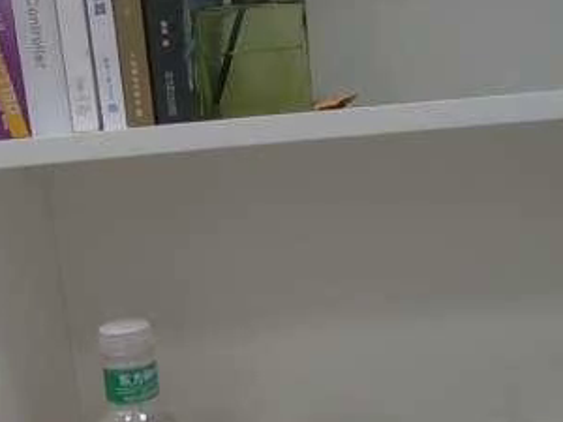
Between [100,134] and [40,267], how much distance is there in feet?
0.746

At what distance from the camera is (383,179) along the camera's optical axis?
740 millimetres

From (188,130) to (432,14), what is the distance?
1.107ft

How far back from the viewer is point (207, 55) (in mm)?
602

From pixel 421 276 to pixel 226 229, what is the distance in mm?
203

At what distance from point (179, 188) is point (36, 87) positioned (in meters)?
0.218

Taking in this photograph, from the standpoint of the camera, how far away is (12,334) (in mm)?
572

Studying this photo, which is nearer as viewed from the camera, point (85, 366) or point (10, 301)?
point (10, 301)

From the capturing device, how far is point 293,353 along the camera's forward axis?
2.483 ft

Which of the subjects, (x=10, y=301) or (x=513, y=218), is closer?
(x=10, y=301)

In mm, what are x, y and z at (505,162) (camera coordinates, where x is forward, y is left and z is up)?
(743, -219, 46)

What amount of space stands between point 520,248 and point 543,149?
9.9cm

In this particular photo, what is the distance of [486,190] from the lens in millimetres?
745

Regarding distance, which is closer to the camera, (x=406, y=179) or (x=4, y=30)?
(x=4, y=30)

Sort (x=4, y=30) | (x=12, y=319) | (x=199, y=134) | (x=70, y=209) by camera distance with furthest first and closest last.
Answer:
1. (x=70, y=209)
2. (x=12, y=319)
3. (x=4, y=30)
4. (x=199, y=134)

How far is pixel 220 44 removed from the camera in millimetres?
602

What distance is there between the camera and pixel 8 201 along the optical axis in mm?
607

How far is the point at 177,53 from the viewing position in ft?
1.778

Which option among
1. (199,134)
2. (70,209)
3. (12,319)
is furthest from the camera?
(70,209)

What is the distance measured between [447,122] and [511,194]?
0.281 m

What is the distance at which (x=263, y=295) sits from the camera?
0.749m

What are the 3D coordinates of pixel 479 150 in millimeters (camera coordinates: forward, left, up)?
(741, -192, 56)

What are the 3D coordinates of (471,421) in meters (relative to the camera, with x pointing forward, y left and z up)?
(0.772, -0.203, -0.224)
